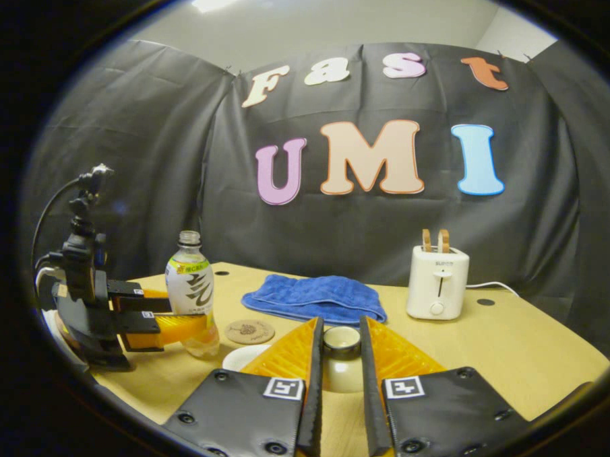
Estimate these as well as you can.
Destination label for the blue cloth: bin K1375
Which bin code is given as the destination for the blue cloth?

The destination bin code for the blue cloth is K1375.

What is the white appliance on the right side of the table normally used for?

Toasting bread

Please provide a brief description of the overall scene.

Several household items rest on a light wooden table in front of a black fabric backdrop decorated with colorful letters. Black grippers with orange fingers are visible at the bottom and on the left of the view.

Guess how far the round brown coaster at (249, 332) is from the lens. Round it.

0.35 metres

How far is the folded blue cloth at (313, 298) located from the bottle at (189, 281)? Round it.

0.30 metres

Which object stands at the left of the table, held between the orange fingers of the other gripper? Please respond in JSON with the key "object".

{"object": "bottle"}

